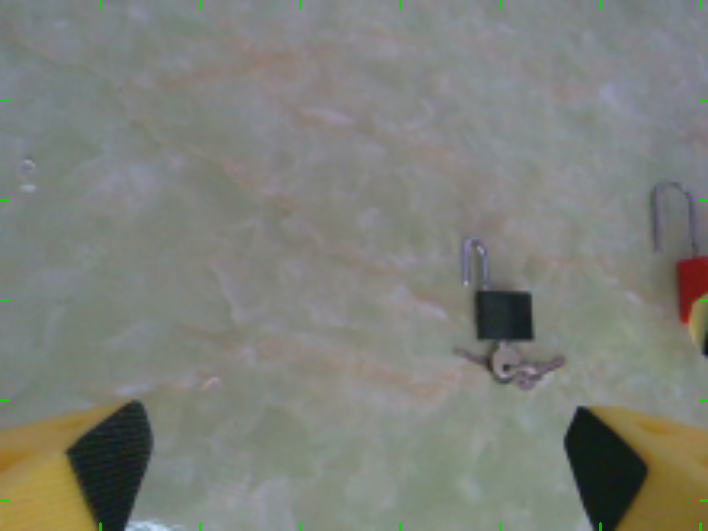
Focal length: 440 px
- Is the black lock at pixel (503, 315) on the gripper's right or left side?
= right
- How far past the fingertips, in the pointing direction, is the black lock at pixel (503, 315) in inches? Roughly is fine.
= 5
